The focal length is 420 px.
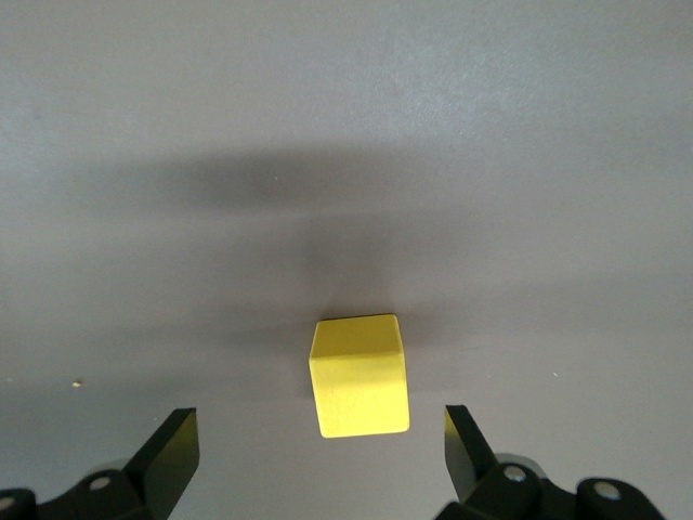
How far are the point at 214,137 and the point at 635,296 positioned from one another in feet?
0.862

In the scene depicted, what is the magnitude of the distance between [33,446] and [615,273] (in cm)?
40.7

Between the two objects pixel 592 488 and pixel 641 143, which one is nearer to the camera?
pixel 592 488

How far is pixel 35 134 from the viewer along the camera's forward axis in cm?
23.4

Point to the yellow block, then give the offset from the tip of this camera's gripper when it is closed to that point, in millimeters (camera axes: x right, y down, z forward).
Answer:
[360, 375], offset (16, 0, 56)

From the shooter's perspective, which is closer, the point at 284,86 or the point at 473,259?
the point at 284,86

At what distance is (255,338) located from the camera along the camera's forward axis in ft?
0.875

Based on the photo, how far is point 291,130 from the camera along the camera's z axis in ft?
0.751

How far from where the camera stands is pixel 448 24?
0.211 metres

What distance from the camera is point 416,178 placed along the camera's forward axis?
234mm

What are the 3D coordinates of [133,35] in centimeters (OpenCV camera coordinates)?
(-11.3, -11.9, 21.7)

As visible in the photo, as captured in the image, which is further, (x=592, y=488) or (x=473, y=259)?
(x=473, y=259)

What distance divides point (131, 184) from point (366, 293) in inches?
5.94

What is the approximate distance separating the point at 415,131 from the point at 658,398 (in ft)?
0.764

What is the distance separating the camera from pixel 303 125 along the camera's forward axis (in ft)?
0.748

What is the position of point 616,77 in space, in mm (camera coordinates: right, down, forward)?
(139, -96, 215)

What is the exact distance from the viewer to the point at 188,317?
0.264m

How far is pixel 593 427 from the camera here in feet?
0.910
